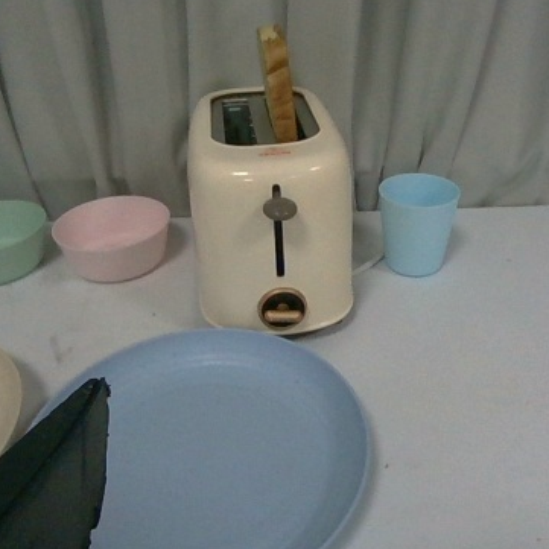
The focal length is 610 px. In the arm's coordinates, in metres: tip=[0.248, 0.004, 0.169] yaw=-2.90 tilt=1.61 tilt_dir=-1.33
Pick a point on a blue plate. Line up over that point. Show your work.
Blue plate: at (239, 460)
Going straight down, the gripper lands: below the picture
Gap right in the picture ~ -0.045 m
Gap up in the picture ~ 0.212 m
Picture right, in the arm's axes = (cos(yaw), sin(yaw)) = (cos(-2.90), sin(-2.90)) = (-0.971, -0.239)
Picture up, in the arm's axes = (-sin(yaw), cos(yaw)) = (0.239, -0.971)
Move = gap right * picture right + gap up * picture up = -0.045 * (-0.971, -0.239) + 0.212 * (0.239, -0.971) = (0.094, -0.195) m
Target = tip + move = (0.248, 0.004) + (0.094, -0.195) = (0.342, -0.191) m
Length of the move = sqrt(0.094**2 + (-0.195)**2) = 0.216 m
Lined up before moving (within 0.02 m)? 0.216 >= 0.02, so no
